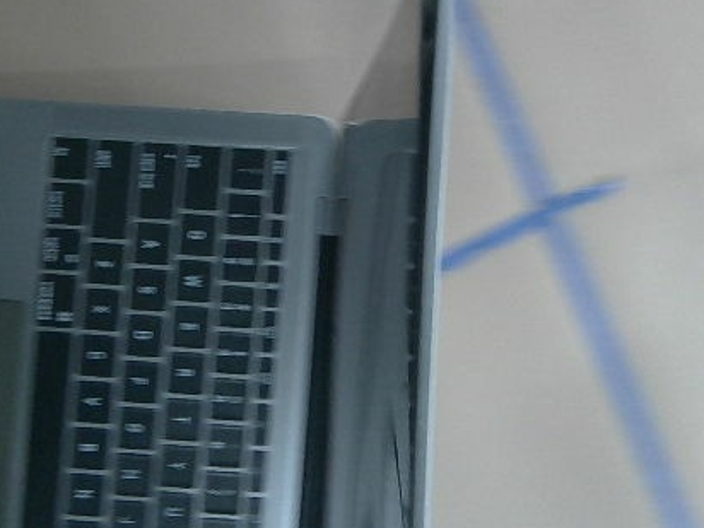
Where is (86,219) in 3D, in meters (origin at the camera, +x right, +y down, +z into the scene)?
(-0.113, -0.019, 0.337)

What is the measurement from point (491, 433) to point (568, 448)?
39 millimetres

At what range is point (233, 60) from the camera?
353mm

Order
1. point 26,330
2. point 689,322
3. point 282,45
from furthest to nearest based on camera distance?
point 689,322, point 282,45, point 26,330

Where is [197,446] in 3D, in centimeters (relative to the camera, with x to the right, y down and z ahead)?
(-6.6, 7.8, 34.4)

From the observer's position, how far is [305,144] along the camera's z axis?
350mm

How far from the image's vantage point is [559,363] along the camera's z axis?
0.378m

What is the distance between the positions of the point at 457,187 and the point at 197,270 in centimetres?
12.4

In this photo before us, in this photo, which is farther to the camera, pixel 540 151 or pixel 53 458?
pixel 540 151

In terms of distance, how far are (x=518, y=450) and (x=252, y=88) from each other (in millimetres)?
208

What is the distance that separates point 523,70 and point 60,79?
211 millimetres

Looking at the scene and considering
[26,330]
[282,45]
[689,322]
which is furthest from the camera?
[689,322]

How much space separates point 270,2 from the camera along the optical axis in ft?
1.170

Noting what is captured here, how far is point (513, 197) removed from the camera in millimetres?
372

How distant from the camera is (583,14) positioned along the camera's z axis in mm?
376

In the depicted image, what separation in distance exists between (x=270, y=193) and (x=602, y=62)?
6.75 inches

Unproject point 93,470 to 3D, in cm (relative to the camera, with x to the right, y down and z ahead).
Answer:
(-11.0, 8.7, 34.0)

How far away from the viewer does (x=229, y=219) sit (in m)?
0.343

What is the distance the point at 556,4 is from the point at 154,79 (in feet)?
0.626

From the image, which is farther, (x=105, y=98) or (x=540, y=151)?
(x=540, y=151)

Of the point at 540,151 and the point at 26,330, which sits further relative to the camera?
the point at 540,151

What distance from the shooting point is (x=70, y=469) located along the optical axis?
33.9cm

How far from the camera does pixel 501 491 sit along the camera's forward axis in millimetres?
376
